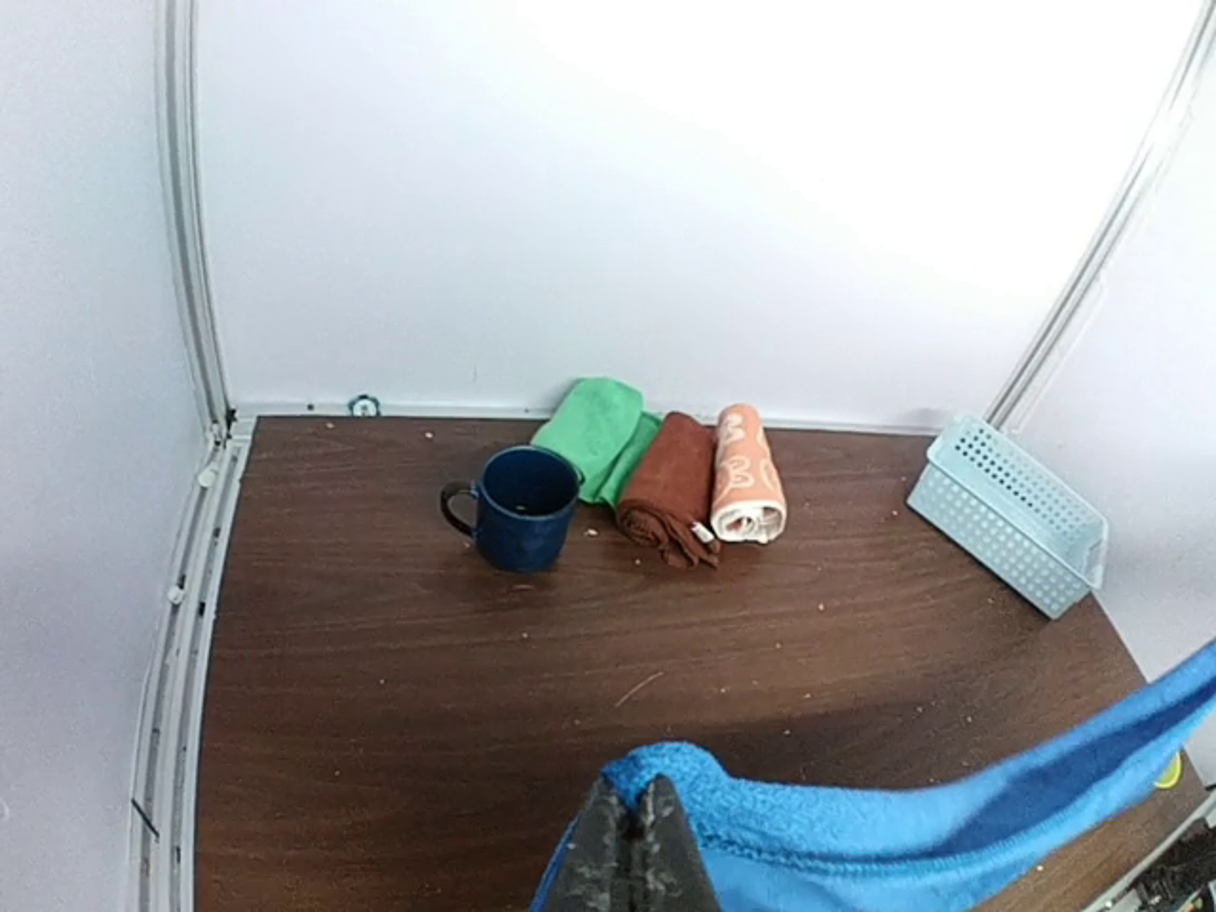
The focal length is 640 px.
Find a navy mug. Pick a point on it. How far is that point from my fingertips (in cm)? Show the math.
Where the fingertips would meet: at (630, 806), depth: about 9.3 cm
Navy mug: at (525, 493), depth: about 60.4 cm
Forward = object depth - fingertip depth = 60.4 - 9.3 = 51.1 cm
Right of the fingertips: about -9.5 cm
Down from the fingertips: about -3.6 cm
Distance = sqrt(forward^2 + right^2 + down^2) = sqrt(51.1^2 + (-9.5)^2 + (-3.6)^2) = 52.1 cm
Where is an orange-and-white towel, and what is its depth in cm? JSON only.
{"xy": [749, 498], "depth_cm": 61.8}
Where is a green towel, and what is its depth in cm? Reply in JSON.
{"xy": [601, 428], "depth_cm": 68.2}
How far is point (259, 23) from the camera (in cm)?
39.9
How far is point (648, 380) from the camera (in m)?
0.797
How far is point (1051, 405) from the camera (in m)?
0.925
